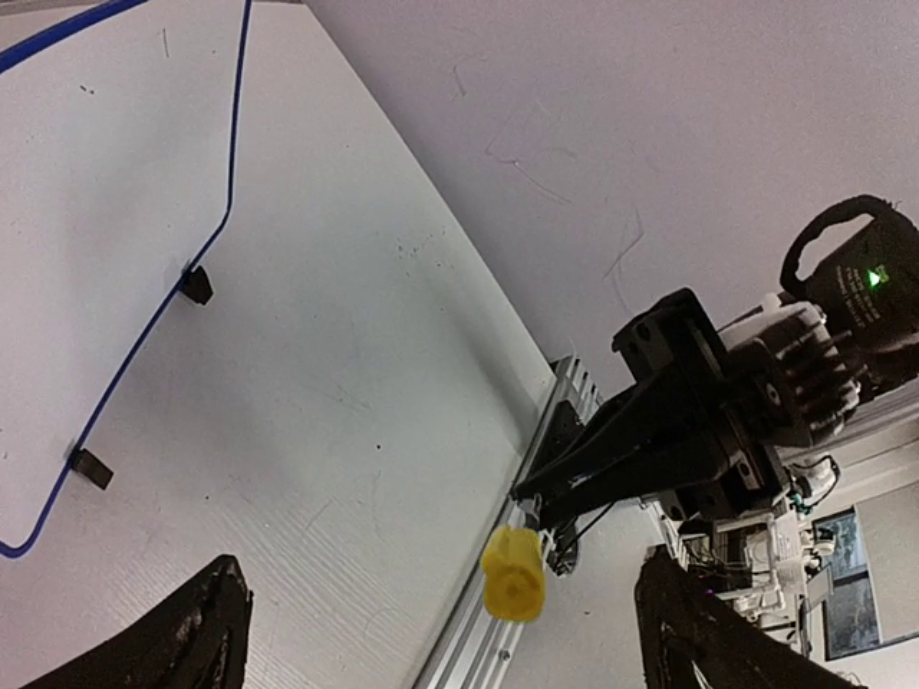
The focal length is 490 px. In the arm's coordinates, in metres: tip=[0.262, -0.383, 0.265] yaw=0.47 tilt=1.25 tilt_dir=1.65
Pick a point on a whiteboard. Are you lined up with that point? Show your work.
Whiteboard: at (101, 187)
Going straight down, the gripper lands at: (136, 583)
Offset right in the image ≈ -0.108 m
Offset up in the image ≈ 0.149 m
Image right, in the arm's axes = (cos(yaw), sin(yaw)) = (cos(0.47), sin(0.47)) = (0.892, 0.453)
Image up, in the arm's axes = (-sin(yaw), cos(yaw)) = (-0.453, 0.892)
Move = offset right · image right + offset up · image up = -0.108 · (0.892, 0.453) + 0.149 · (-0.453, 0.892) = (-0.164, 0.084) m
New position = tip + move = (0.262, -0.383) + (-0.164, 0.084) = (0.098, -0.299) m
Length of the move = √((-0.164)² + 0.084²) = 0.184 m
Lined up (within 0.02 m)? 0.184 ≥ 0.02, so no
